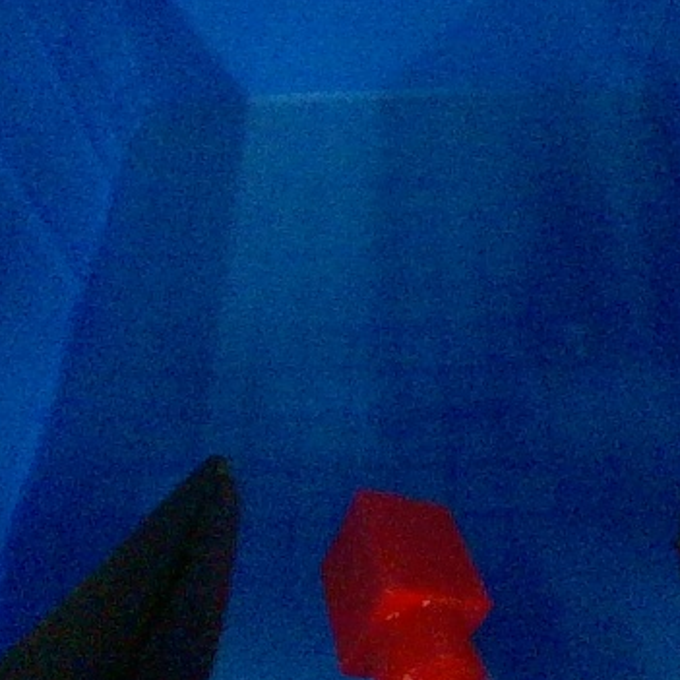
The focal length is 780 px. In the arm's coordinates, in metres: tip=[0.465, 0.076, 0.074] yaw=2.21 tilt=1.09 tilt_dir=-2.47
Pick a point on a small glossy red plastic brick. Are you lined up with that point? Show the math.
Small glossy red plastic brick: pixel (405, 607)
Where the gripper would land if it went straight down: (441, 629)
Offset right in the picture ≈ -0.010 m
Offset up in the picture ≈ 0.005 m
Picture right, in the arm's axes = (cos(yaw), sin(yaw)) = (cos(2.21), sin(2.21)) = (-0.597, 0.803)
Picture up, in the arm's axes = (-sin(yaw), cos(yaw)) = (-0.803, -0.597)
Move = offset right * picture right + offset up * picture up = -0.010 * (-0.597, 0.803) + 0.005 * (-0.803, -0.597) = (0.002, -0.011) m
New position = tip + move = (0.465, 0.076) + (0.002, -0.011) = (0.467, 0.065) m
Distance to move = sqrt(0.002^2 + (-0.011)^2) = 0.011 m
Lined up (within 0.02 m)? 0.011 < 0.02, so yes
